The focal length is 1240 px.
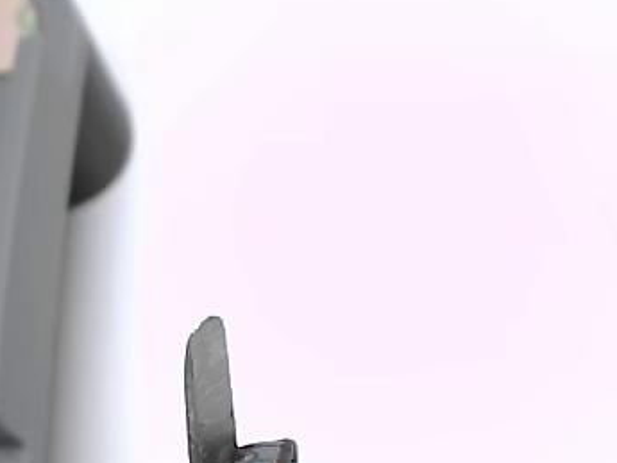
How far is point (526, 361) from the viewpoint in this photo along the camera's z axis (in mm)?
290

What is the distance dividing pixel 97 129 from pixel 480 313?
4.38 inches

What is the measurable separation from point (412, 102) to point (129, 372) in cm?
10.2

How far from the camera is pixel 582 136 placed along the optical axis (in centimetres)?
31.2

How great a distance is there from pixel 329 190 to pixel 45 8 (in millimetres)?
88

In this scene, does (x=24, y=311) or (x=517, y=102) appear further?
(x=517, y=102)

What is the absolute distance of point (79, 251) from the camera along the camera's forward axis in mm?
323

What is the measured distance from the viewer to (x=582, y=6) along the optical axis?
0.329 metres

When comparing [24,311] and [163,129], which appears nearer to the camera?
[24,311]

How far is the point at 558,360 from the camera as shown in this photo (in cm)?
28.9

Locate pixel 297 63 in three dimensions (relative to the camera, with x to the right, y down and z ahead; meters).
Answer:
(-0.003, -0.046, 0.336)

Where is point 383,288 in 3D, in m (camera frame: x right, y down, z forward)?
(0.018, 0.014, 0.304)

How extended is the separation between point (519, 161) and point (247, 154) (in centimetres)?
7.1

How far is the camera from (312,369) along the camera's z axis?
0.298 meters

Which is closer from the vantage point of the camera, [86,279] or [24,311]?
[24,311]

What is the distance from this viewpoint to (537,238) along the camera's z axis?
0.993 ft

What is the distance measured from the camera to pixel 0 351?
0.236 metres

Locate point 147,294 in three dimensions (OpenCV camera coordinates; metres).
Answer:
(-0.041, 0.016, 0.314)

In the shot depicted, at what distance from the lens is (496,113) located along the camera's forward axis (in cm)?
31.9

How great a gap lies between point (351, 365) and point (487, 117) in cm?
7.5

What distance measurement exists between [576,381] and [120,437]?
0.112m
